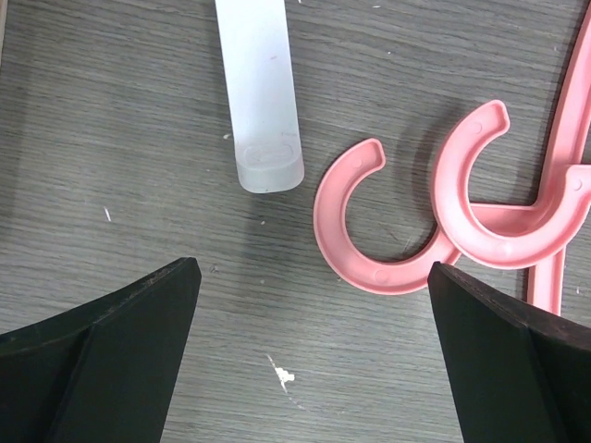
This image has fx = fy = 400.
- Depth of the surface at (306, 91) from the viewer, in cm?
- The depth is 19.1cm.
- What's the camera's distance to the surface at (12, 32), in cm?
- The surface at (12, 32) sits about 18.6cm away.
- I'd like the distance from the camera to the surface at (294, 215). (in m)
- The surface at (294, 215) sits about 0.200m away.
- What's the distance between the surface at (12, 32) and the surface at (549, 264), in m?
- approx 0.280m
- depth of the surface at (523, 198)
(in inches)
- Roughly 7.9in.
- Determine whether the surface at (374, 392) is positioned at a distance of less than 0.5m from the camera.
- yes
